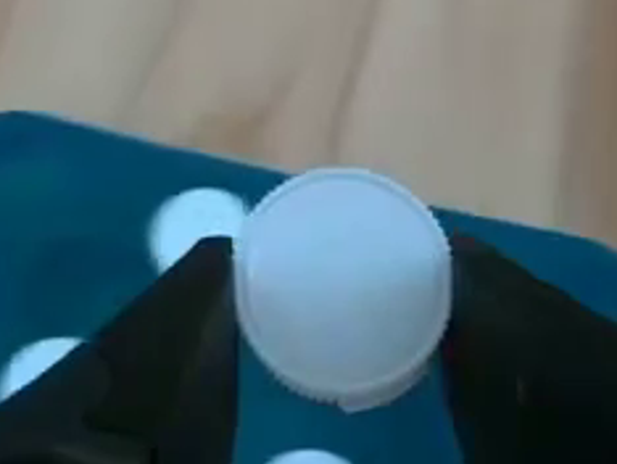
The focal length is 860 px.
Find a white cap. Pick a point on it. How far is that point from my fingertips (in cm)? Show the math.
Where the fingertips would meet: at (349, 278), depth ≈ 11.0 cm
White cap: at (344, 251), depth ≈ 9.9 cm
Ahead = object depth - fingertip depth = 9.9 - 11.0 = -1.1 cm
Right of the fingertips ≈ -0.2 cm
Down from the fingertips ≈ -0.5 cm
Straight-line distance = √(ahead² + right² + down²) = √((-1.1)² + (-0.2)² + (-0.5)²) = 1.2 cm
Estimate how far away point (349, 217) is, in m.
0.101
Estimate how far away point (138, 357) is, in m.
0.073
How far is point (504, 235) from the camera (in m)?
0.217
